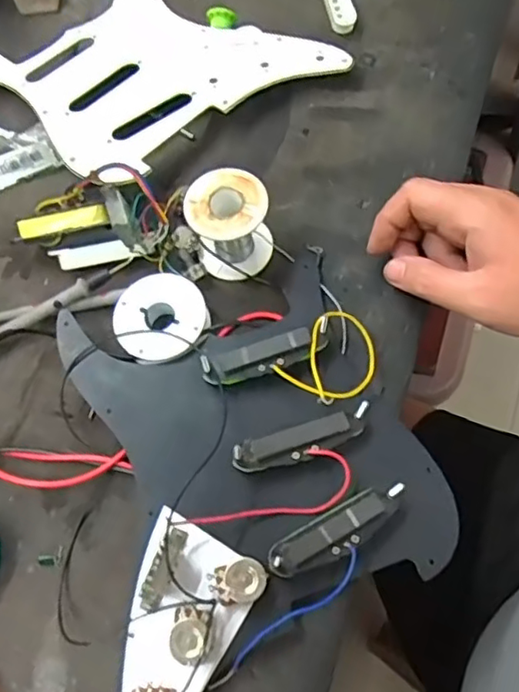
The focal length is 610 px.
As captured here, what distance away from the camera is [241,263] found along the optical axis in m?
0.429

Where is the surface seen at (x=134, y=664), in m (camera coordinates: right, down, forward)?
(-0.067, 0.172, 0.325)

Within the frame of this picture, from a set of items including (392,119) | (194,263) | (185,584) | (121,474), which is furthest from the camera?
(392,119)

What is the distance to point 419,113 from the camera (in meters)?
0.476

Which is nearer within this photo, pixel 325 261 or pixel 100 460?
pixel 100 460

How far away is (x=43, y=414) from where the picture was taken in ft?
1.329

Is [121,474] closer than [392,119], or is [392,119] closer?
[121,474]

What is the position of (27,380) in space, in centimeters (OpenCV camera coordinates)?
(-16.1, 2.4, 41.8)

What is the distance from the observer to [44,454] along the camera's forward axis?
0.392 m

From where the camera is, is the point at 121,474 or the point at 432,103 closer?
the point at 121,474

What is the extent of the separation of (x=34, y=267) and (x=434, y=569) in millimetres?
342

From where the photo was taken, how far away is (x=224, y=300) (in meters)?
0.426

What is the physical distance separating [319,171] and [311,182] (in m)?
0.011

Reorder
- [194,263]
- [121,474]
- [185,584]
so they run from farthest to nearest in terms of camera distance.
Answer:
[194,263] > [121,474] > [185,584]

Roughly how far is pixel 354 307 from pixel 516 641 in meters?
0.238

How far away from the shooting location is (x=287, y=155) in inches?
18.60

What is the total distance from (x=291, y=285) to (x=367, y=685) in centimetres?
87.5

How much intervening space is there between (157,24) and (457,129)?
0.265 metres

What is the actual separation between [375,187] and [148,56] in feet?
0.717

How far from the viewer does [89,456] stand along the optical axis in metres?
0.388

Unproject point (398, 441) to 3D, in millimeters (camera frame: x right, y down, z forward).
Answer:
(86, 59, 377)

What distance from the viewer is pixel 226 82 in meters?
0.474

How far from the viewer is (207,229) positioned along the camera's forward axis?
0.389 m
